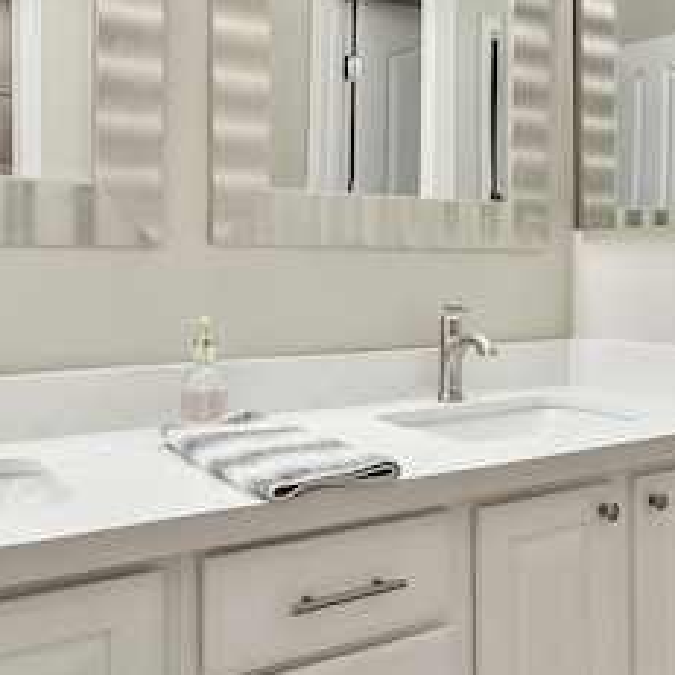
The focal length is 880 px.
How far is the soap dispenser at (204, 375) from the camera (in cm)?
143.8
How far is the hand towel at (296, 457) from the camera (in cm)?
112.8
